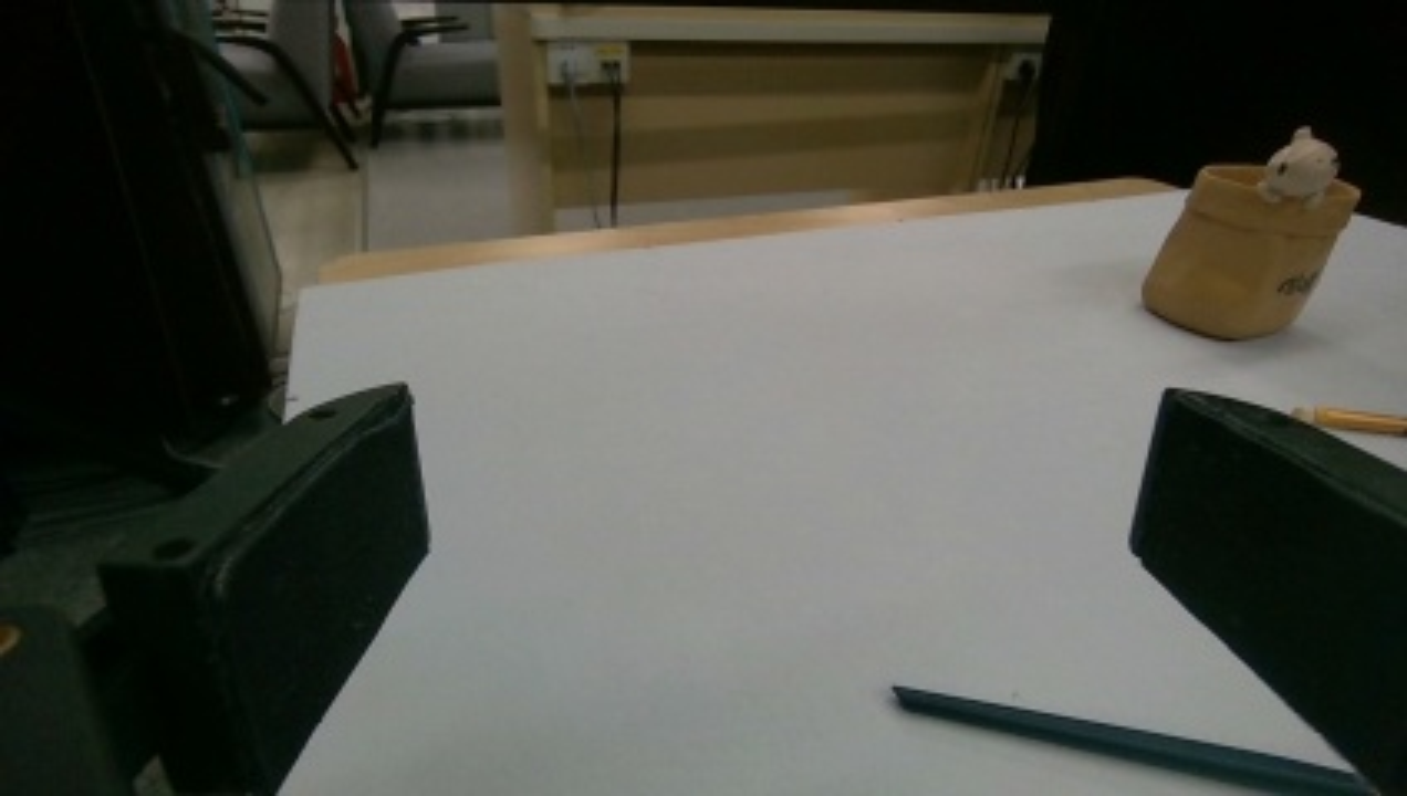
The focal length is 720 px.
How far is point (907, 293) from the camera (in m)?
0.421
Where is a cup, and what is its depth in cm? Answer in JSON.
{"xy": [1249, 247], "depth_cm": 36.2}
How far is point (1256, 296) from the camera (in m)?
0.369
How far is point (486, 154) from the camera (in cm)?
324.9
